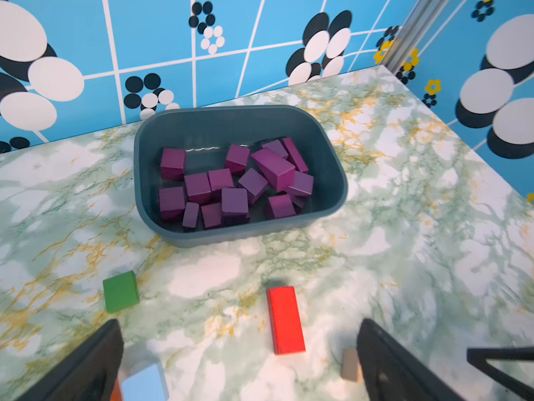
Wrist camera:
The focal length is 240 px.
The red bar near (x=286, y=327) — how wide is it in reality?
0.031 m.
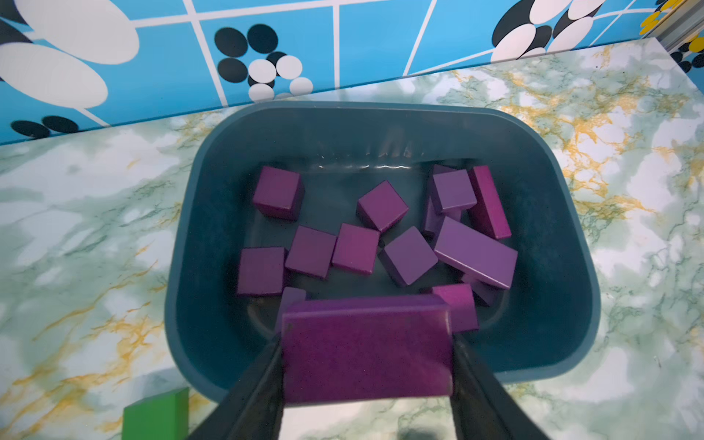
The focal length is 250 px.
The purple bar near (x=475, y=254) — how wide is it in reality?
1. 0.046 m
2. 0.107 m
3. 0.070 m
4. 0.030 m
4
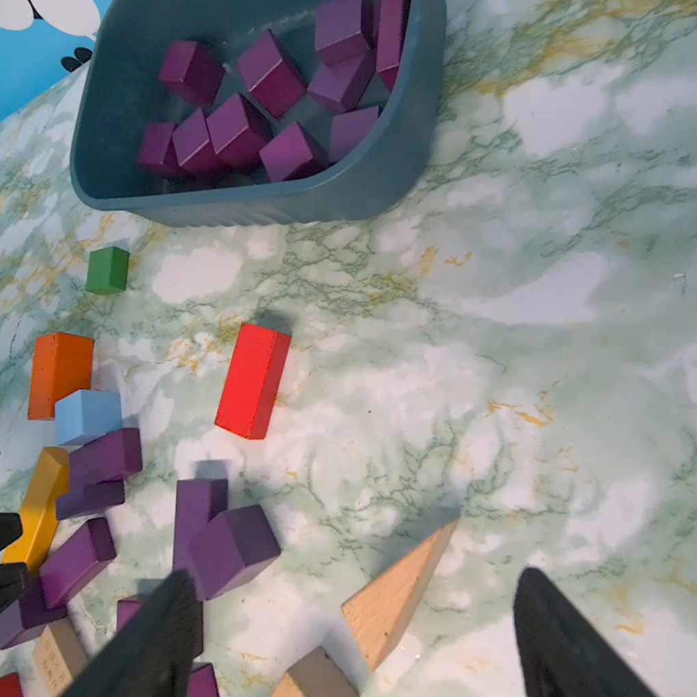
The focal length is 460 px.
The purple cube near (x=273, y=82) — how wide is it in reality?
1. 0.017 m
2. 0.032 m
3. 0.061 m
2
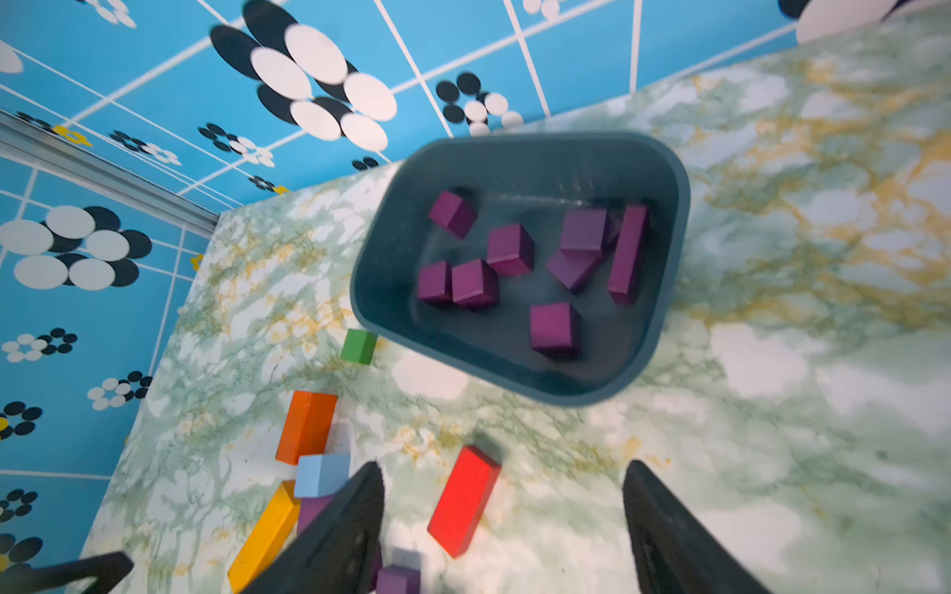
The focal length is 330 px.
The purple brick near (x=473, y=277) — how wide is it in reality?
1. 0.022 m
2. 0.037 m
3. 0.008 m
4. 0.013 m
2
